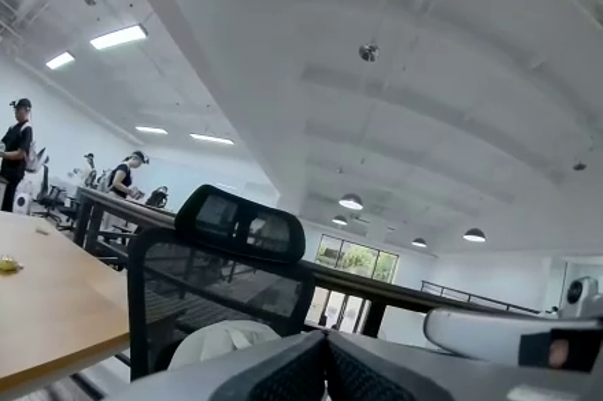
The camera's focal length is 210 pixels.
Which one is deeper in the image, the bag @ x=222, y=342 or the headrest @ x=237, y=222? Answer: The headrest, it's more distant.
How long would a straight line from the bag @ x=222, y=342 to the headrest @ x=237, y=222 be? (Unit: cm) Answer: Roughly 32.1 cm in a straight line.
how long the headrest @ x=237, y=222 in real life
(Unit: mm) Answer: I'd put the headrest @ x=237, y=222 at 347 mm.
